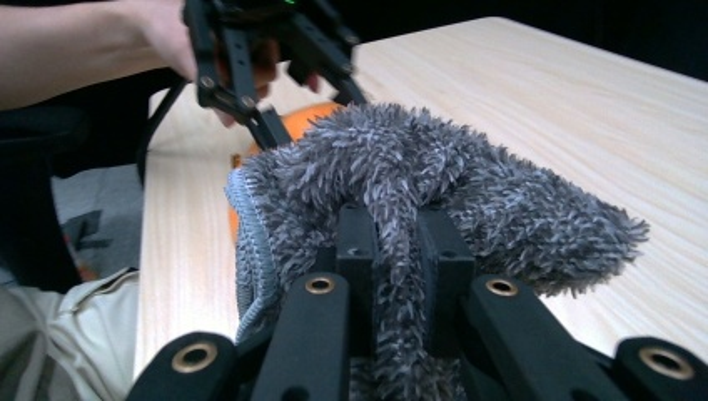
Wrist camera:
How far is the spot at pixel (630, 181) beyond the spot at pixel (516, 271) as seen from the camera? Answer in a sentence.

From the camera, the spot at pixel (630, 181) is more distant than the spot at pixel (516, 271) by 19.7 cm.

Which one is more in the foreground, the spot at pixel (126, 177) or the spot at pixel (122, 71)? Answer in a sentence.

Between the spot at pixel (126, 177) and the spot at pixel (122, 71), the one closer to the camera is the spot at pixel (122, 71).

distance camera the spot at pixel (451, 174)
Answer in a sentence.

In camera coordinates, the spot at pixel (451, 174) has a depth of 10.9 cm.

